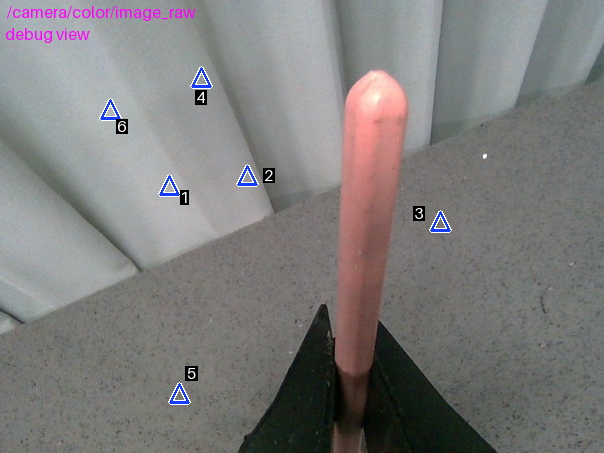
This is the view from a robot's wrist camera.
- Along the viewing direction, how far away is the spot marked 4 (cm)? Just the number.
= 30.5
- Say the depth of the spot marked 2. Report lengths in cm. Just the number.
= 39.6
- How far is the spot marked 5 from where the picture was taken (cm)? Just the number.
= 33.4
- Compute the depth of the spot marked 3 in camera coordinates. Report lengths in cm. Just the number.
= 38.9
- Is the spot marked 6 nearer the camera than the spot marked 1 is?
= Yes.
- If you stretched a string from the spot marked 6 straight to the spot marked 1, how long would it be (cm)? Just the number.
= 8.9
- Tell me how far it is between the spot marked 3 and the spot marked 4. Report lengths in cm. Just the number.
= 26.6
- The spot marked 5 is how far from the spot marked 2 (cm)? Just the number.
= 21.9
